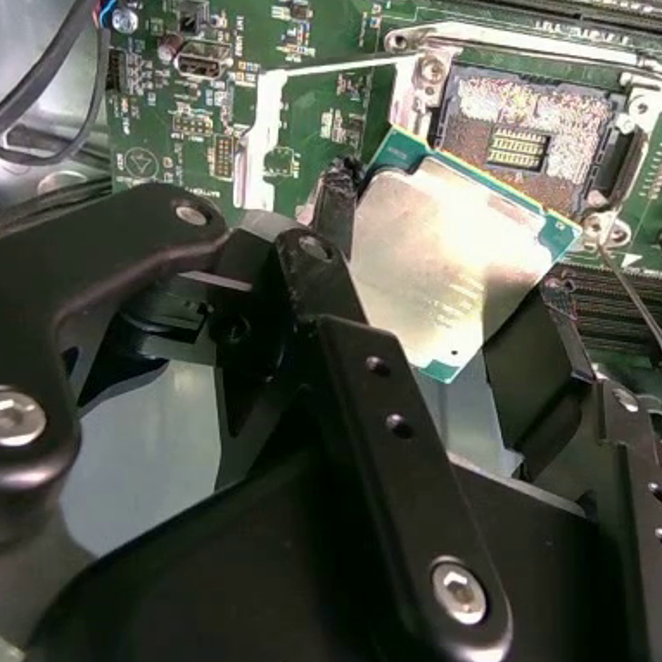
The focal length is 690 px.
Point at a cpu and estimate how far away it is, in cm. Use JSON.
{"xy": [448, 263], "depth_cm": 14.2}
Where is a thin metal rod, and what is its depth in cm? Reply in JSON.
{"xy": [650, 318], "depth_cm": 27.4}
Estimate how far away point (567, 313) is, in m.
0.142
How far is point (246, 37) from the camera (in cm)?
21.9
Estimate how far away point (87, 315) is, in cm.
8.4
